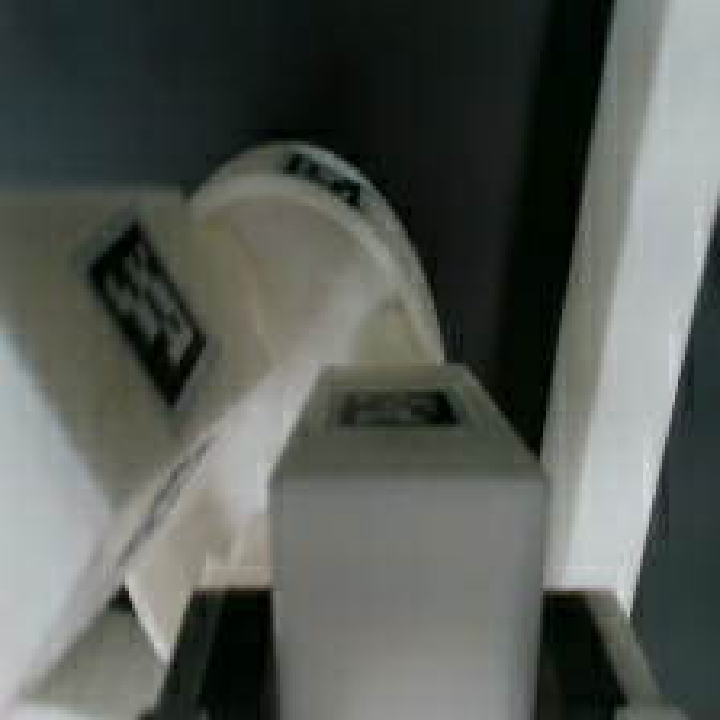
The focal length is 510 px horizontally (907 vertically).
**Question:** Of the spot at pixel (62,323) and the spot at pixel (364,62), which sits deeper in the scene?
**Answer:** the spot at pixel (364,62)

**Question:** Of the spot at pixel (120,239) and the spot at pixel (628,326), which sits deeper in the scene?
**Answer:** the spot at pixel (628,326)

**Question:** Of the spot at pixel (638,477) and the spot at pixel (120,673), which sits deeper in the scene?
**Answer:** the spot at pixel (120,673)

**Question:** How far is the spot at pixel (339,126) from where the picture was taken (inches)?
**Answer:** 5.9 inches

**Question:** The spot at pixel (120,239) from the spot at pixel (628,326), distance (inches)?
**Answer:** 4.4 inches

